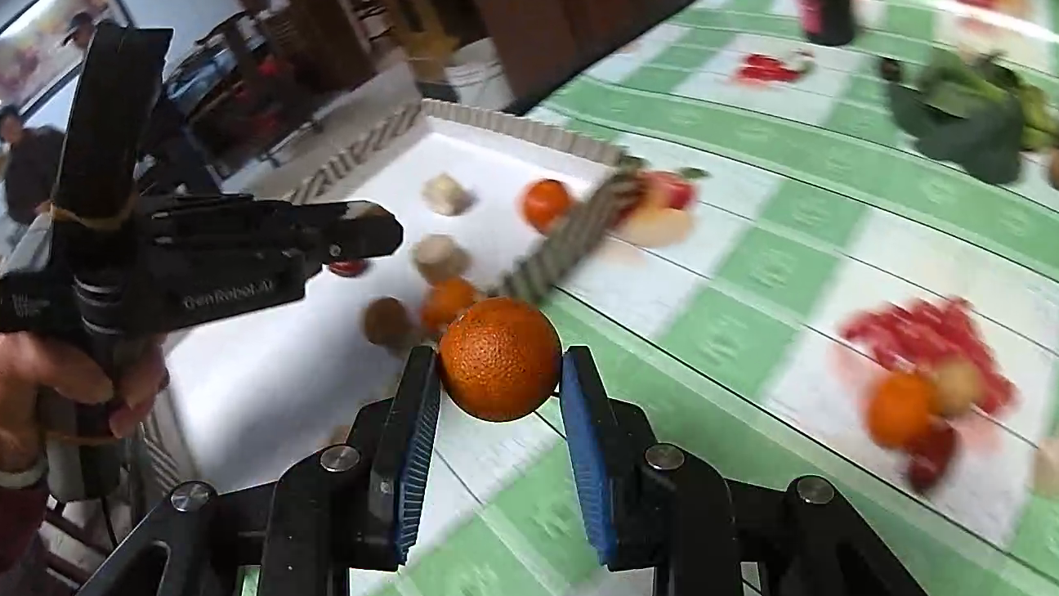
Q: Could you estimate how far the white tray at pixel (x=291, y=349) is from the camera?
A: 304mm.
Q: Is the orange at pixel (x=499, y=359) more than 15mm in width?
A: Yes.
Q: depth check: the green-checked desk at pixel (x=748, y=259) vs the orange at pixel (x=499, y=359), which is farther
A: The green-checked desk.
Q: Distance between the white tray at pixel (x=291, y=349) and the orange at pixel (x=499, y=359) please
A: 237mm.
